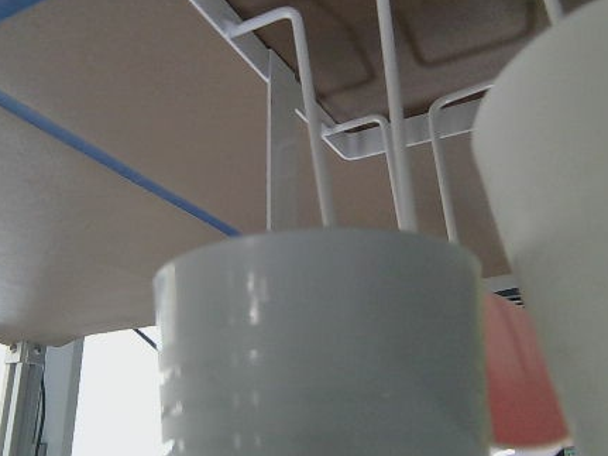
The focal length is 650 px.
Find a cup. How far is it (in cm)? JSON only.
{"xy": [326, 424], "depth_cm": 9.1}
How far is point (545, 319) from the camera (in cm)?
12.1
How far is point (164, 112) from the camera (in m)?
0.296
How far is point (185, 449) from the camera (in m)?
0.102
